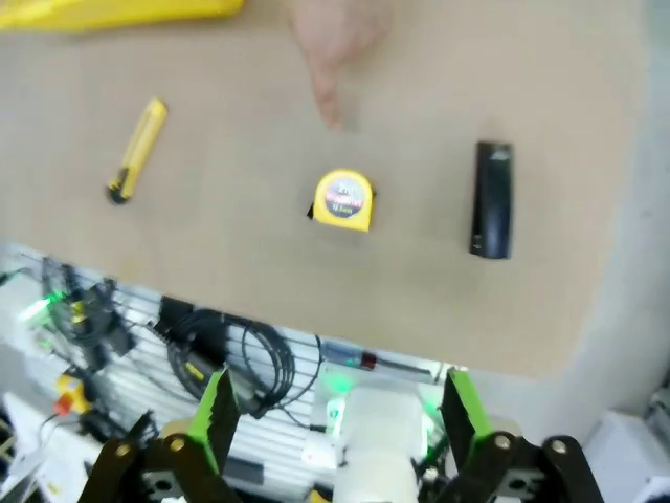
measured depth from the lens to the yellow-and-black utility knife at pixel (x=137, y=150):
41 centimeters.
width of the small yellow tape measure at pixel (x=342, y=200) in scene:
6 centimeters.
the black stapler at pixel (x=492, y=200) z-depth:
34 centimeters.
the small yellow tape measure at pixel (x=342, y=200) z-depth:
38 centimeters.
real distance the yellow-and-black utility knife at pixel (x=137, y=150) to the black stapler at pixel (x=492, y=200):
41 centimeters.
